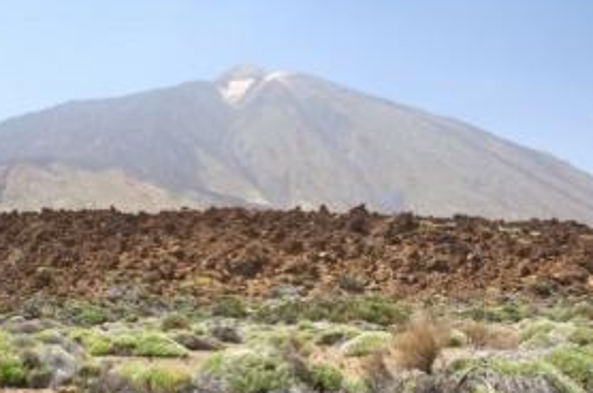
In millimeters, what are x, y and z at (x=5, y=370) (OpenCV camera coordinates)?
(-3882, 2315, 10845)

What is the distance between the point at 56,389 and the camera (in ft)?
34.1

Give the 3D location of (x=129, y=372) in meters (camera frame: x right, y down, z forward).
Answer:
(-2.05, 2.15, 10.04)

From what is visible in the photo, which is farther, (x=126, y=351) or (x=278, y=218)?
(x=278, y=218)

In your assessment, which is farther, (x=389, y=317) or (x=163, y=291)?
(x=163, y=291)

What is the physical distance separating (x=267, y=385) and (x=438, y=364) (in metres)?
2.34

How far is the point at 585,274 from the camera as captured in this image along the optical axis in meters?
26.9

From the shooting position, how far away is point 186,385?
9570 millimetres

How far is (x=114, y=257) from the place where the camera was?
2689cm

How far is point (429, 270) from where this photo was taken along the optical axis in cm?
2680

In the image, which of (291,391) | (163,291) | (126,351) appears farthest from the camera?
(163,291)

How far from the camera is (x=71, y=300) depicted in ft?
74.1

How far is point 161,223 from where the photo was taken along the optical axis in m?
31.0

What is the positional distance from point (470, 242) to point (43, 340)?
60.1ft

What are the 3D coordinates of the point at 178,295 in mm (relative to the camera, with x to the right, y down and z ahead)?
(-3359, 2819, 23530)

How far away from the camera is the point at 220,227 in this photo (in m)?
30.7

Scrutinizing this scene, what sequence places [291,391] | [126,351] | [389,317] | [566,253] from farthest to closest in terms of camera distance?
[566,253], [389,317], [126,351], [291,391]

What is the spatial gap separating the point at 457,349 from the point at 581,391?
5.02 m

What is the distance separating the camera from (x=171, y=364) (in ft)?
42.4

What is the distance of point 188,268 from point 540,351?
1603 cm

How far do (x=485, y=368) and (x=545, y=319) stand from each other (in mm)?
10739

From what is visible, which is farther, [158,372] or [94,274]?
[94,274]

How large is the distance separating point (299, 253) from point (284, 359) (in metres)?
17.6
